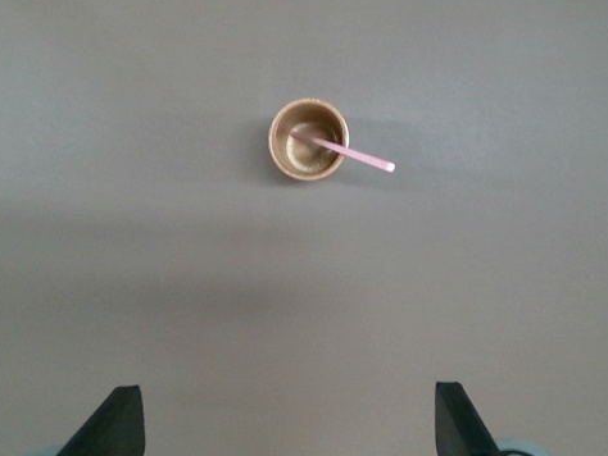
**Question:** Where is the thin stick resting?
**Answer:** The stick is resting in the small round cup, with one end poking out over the rim.

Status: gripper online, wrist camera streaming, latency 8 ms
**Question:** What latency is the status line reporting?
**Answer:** The reported latency is 8 ms.

**Question:** What depth does the camera see the spot at (352, 153) at?
**Answer:** ~540 millimetres

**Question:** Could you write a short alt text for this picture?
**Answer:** Top-down view of a small brown cup with a pink stick in it on a plain grey surface, with two dark gripper fingers at the bottom edge.

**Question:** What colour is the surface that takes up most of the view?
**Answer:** The surface is grey.

